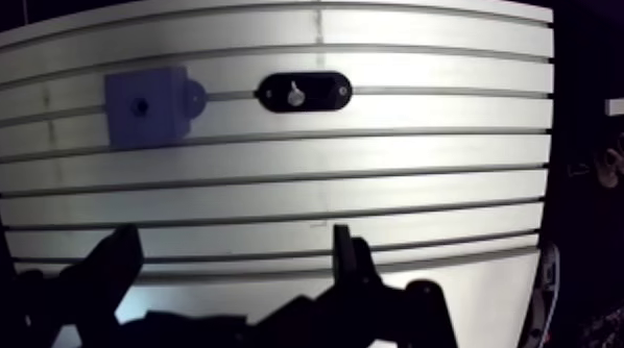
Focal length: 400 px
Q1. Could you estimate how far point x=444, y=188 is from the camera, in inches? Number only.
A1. 19.6

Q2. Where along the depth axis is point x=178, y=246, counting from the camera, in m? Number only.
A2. 0.482

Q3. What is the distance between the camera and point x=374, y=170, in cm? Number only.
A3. 48.6

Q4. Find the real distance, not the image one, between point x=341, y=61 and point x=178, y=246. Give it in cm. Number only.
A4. 30.1

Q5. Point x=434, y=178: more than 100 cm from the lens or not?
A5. Nope

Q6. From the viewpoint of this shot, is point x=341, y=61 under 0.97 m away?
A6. Yep

